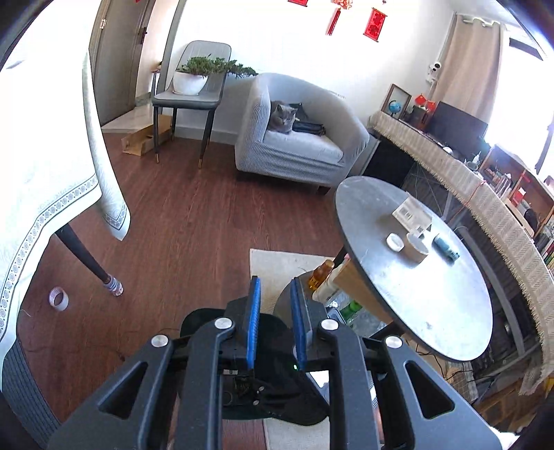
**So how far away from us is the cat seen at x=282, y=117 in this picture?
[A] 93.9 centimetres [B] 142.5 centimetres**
[A]

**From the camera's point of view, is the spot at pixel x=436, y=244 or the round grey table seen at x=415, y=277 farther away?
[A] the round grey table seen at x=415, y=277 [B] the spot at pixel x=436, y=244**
[B]

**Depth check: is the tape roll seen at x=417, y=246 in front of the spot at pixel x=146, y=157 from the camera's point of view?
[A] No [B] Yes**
[B]

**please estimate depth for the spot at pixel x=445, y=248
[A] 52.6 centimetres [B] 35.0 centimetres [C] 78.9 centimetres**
[B]

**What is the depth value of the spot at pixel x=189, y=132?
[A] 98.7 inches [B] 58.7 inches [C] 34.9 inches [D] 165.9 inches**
[B]

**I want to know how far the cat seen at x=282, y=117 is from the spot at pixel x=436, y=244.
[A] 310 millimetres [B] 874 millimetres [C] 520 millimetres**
[B]

